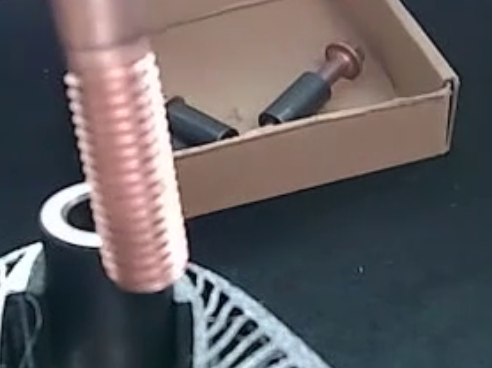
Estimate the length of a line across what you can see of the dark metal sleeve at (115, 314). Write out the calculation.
Actual size ≈ 1.9 cm
Edges: (47, 318), (174, 312)
Apparent size = √((174 - 47)² + (318 - 312)²) = 127 px
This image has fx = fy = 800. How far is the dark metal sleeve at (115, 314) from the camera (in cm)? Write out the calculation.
Distance from the camera = focal length × actual size / apparent size = 800 × 1.9 / 127 = 12.0 cm
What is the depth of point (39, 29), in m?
0.496
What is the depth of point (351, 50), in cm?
38.0
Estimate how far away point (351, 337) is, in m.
0.295
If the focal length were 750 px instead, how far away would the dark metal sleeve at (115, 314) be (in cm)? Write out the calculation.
Distance from the camera = focal length × actual size / apparent size = 750 × 1.9 / 127 = 11.2 cm
